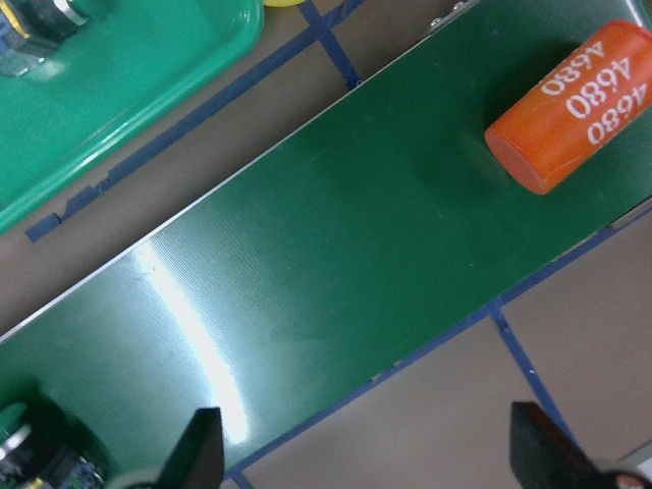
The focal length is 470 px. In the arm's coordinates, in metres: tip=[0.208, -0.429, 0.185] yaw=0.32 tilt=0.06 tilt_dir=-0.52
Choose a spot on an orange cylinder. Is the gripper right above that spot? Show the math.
Orange cylinder: at (596, 92)
Spot straight below the gripper: (339, 309)
Offset right in the picture ≈ 0.126 m
Offset up in the picture ≈ 0.117 m
Picture right, in the arm's axes = (cos(yaw), sin(yaw)) = (cos(0.32), sin(0.32)) = (0.949, 0.315)
Picture up, in the arm's axes = (-sin(yaw), cos(yaw)) = (-0.315, 0.949)
Move = offset right × picture right + offset up × picture up = 0.126 × (0.949, 0.315) + 0.117 × (-0.315, 0.949) = (0.083, 0.151) m
Target = tip + move = (0.208, -0.429) + (0.083, 0.151) = (0.291, -0.278) m
Length of the move = √(0.083² + 0.151²) = 0.172 m
Lined up (within 0.02 m)? 0.172 ≥ 0.02, so no
